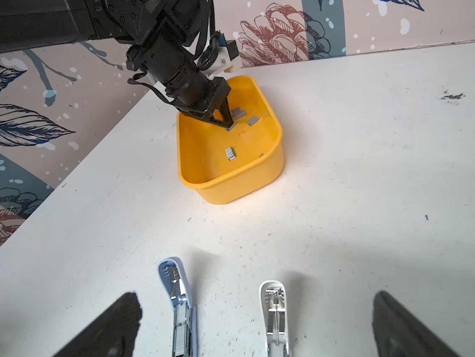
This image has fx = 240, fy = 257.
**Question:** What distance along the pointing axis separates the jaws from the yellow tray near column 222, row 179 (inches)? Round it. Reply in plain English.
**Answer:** Something like 8 inches.

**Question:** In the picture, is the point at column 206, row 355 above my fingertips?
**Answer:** No.

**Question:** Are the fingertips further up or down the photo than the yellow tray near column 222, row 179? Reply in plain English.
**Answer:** The fingertips are further down in the photo.

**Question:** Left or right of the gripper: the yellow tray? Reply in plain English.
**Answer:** The yellow tray? left.

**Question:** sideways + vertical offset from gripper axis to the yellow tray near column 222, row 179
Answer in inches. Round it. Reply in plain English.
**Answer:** Move the gripper 2 inches to the left and 3 inches down.

